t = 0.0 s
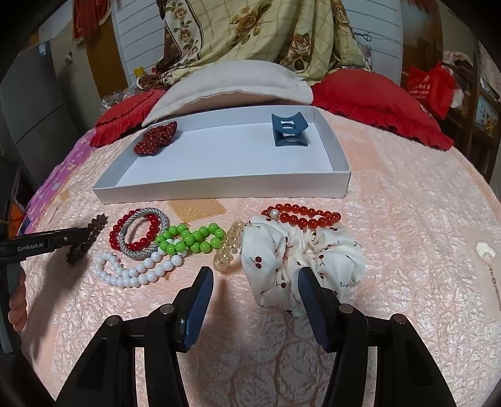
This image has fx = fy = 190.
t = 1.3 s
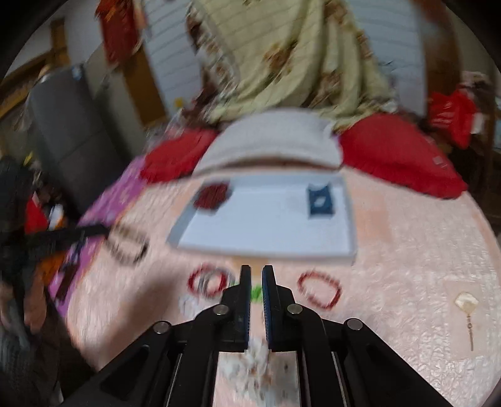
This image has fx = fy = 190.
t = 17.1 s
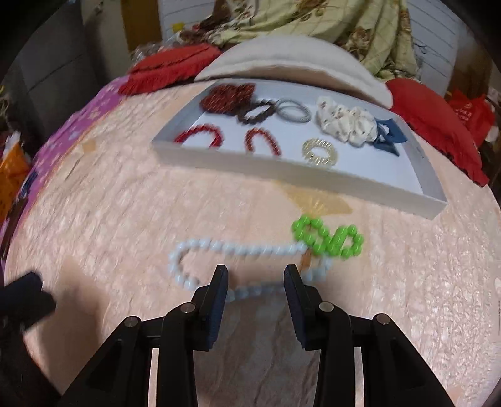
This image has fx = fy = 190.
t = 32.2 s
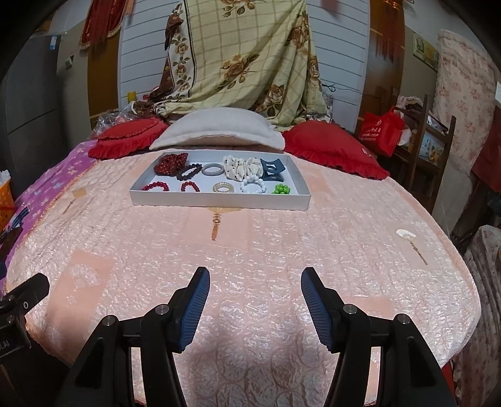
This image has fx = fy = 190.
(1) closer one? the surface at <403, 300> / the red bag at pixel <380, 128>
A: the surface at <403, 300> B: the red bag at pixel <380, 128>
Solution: A
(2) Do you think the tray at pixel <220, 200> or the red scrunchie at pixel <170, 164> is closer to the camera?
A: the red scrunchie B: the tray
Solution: B
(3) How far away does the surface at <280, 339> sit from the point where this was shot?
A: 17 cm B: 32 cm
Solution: A
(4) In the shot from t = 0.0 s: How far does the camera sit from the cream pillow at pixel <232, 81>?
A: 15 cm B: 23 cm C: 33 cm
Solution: C
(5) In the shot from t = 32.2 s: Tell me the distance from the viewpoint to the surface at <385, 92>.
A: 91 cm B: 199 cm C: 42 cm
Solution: A
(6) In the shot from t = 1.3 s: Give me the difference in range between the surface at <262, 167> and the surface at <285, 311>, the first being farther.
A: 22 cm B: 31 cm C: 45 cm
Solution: C
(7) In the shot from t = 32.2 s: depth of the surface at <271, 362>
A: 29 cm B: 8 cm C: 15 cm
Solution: C
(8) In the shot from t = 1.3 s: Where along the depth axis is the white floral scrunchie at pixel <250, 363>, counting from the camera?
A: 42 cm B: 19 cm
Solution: B
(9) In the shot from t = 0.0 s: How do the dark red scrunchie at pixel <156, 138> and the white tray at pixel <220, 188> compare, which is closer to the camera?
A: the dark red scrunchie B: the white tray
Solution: B
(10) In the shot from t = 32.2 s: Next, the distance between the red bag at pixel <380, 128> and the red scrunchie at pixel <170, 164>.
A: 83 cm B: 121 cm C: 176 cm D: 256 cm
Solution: B
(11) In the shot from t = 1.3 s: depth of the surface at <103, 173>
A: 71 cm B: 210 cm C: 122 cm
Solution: C
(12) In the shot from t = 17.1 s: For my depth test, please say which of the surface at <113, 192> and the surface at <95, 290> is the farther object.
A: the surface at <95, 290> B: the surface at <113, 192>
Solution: B
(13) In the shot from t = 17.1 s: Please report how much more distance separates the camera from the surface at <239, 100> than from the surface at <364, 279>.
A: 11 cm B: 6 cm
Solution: A
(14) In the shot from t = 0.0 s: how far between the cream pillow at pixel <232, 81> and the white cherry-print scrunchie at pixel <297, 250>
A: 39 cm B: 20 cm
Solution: A
